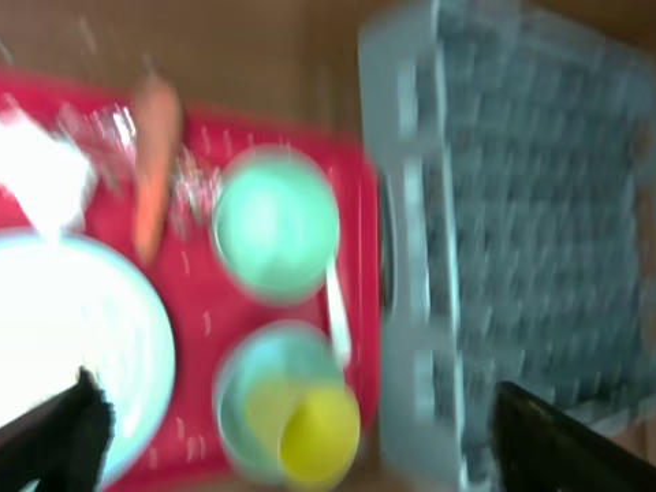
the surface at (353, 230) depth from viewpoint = 46 cm
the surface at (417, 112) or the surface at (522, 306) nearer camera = The surface at (417, 112)
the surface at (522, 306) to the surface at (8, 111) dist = 54 cm
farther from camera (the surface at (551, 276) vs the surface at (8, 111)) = The surface at (551, 276)
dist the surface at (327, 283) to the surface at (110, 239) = 20 cm
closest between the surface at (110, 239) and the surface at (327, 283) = The surface at (110, 239)
